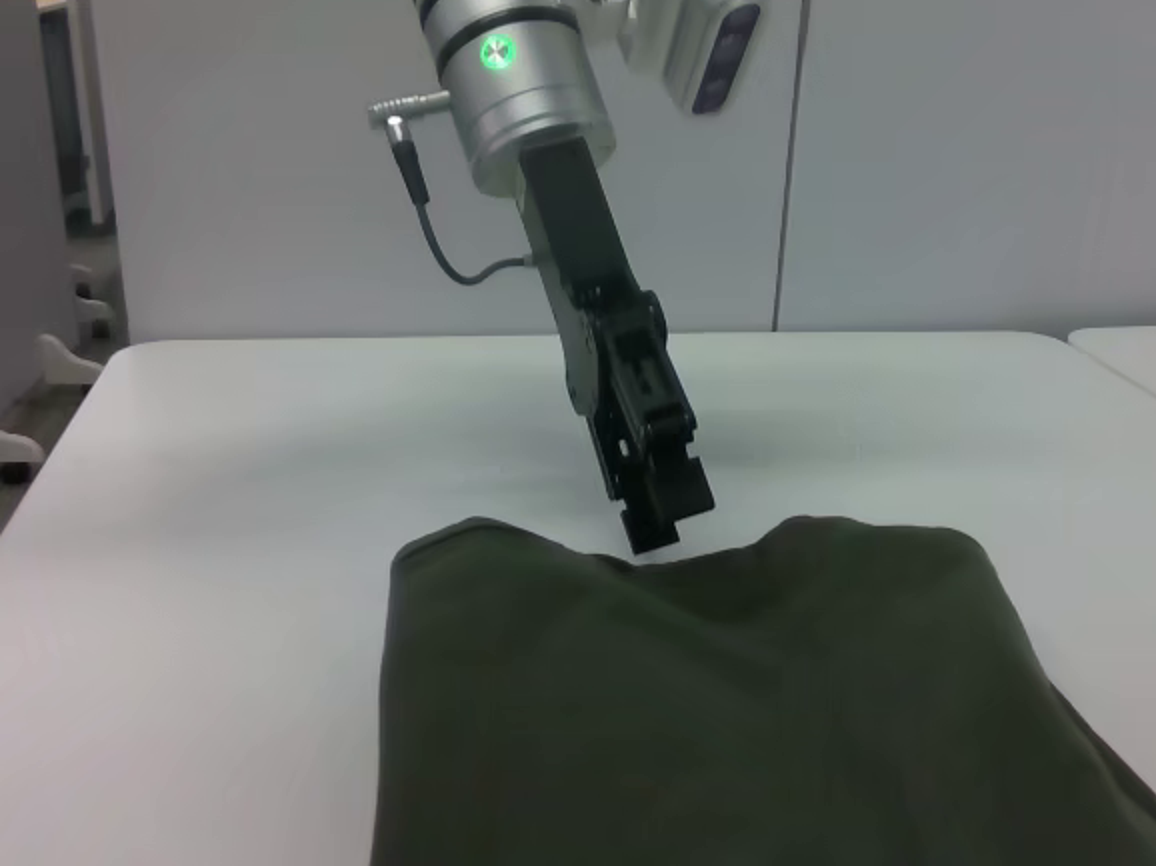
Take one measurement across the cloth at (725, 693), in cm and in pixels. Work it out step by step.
Physical size: about 21.9 cm
Edge pixels: (383, 693), (1057, 693)
Size in pixels = 1057 - 383 = 674 px
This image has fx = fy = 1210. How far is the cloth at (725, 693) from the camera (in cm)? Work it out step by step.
Distance = focal length * physical size / size in pixels = 1210 * 21.9 / 674 = 39.3 cm
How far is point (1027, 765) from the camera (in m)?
0.367
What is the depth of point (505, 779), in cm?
35.8
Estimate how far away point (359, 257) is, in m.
0.733
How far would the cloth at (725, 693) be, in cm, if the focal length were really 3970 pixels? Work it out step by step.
Distance = focal length * physical size / size in pixels = 3970 * 21.9 / 674 = 129.0 cm
